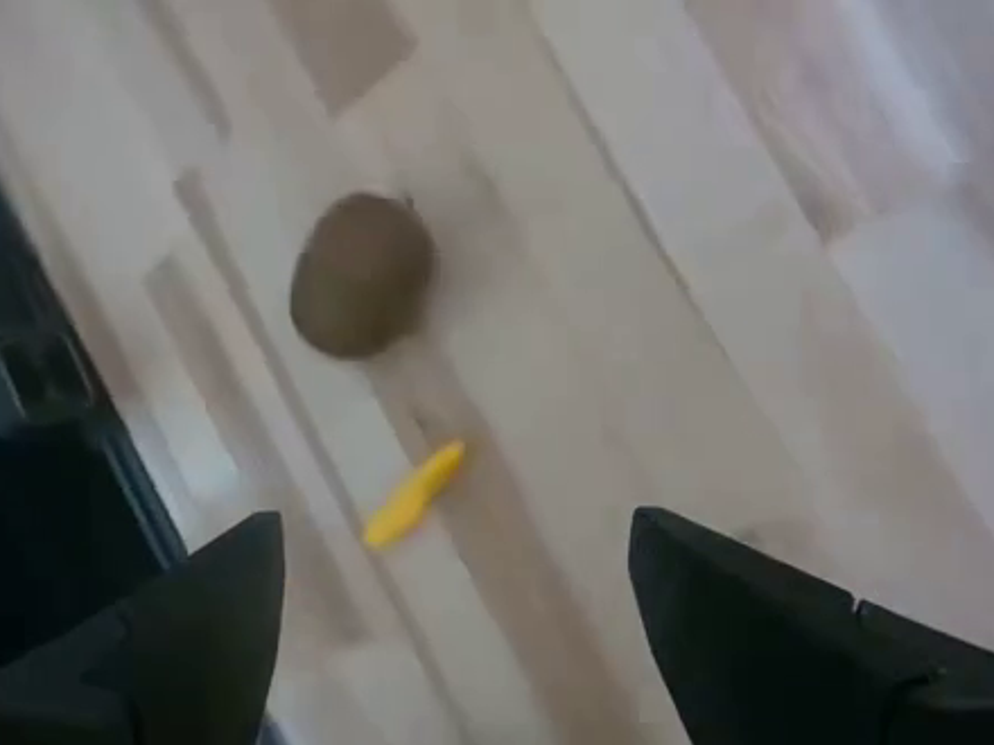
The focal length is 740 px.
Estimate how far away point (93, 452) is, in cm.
40.3
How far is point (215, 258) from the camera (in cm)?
35.1
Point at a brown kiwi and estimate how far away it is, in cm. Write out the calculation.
Position in the image: (369, 256)
Opposite edges: (334, 354), (389, 199)
Span in pixels = √((389 - 334)² + (354 - 199)²) = 164 px
Real span ≈ 6.3 cm
Distance from the camera = focal length × real span / span in pixels = 740 × 6.3 / 164 = 28.4 cm
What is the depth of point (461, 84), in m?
0.289
